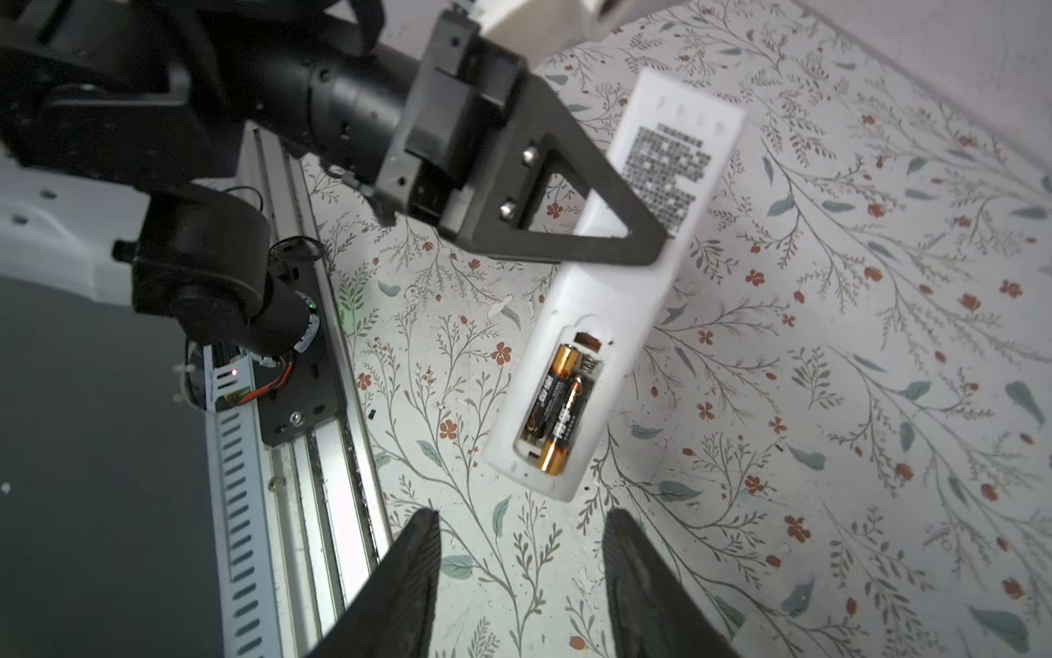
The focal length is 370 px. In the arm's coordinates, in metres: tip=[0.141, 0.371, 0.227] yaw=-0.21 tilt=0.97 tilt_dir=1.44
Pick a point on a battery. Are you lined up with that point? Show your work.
Battery: at (553, 389)
Where the gripper would land if it went straight down: (547, 531)
Offset right in the picture ≈ 0.009 m
Offset up in the picture ≈ 0.052 m
Picture right, in the arm's axes = (cos(yaw), sin(yaw)) = (cos(-0.21), sin(-0.21)) = (0.978, -0.208)
Picture up, in the arm's axes = (-sin(yaw), cos(yaw)) = (0.208, 0.978)
Move = offset right · picture right + offset up · picture up = 0.009 · (0.978, -0.208) + 0.052 · (0.208, 0.978) = (0.020, 0.049) m
Goal = tip + move = (0.141, 0.371) + (0.020, 0.049) = (0.161, 0.420) m
Distance to move = √(0.020² + 0.049²) = 0.053 m
Lined up (within 0.02 m)? 0.053 ≥ 0.02, so no
